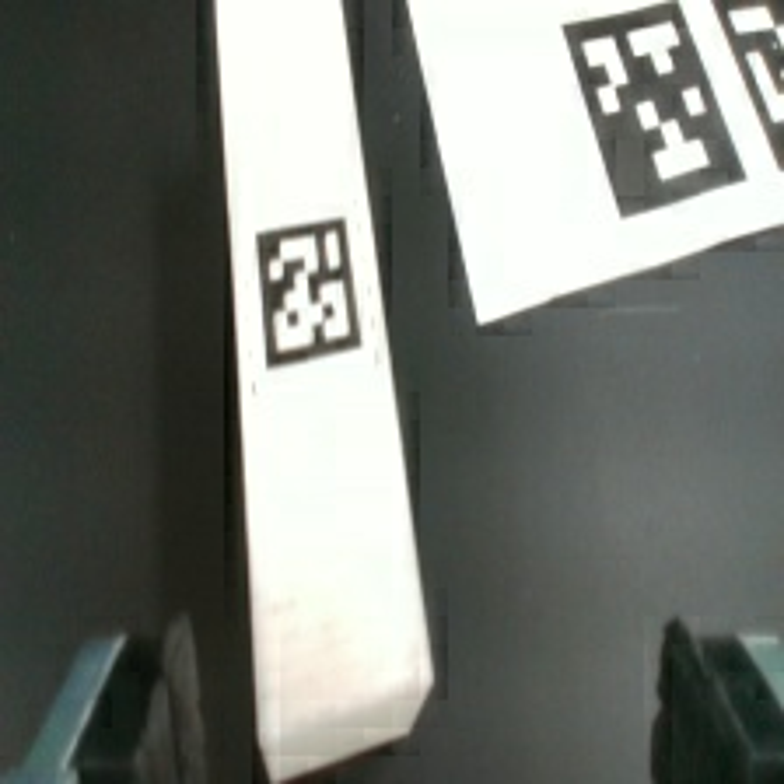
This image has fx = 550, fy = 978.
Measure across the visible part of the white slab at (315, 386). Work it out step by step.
Physical size: about 3.0 cm
Edge pixels: (238, 391), (388, 382)
Size in the image = sqrt((388 - 238)^2 + (391 - 382)^2) = 150 px
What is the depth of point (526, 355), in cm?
15.6
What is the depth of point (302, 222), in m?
0.122
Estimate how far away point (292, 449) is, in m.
0.107
